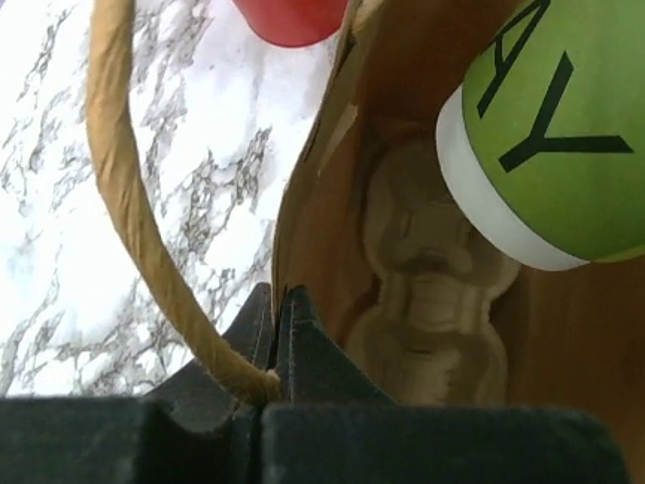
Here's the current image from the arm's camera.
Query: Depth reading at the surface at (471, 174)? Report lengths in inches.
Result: 5.9
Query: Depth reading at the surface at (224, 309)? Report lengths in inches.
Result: 18.8
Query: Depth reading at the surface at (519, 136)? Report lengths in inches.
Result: 5.2
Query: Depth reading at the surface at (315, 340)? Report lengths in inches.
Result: 4.1
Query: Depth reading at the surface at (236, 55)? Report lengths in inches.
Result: 19.9
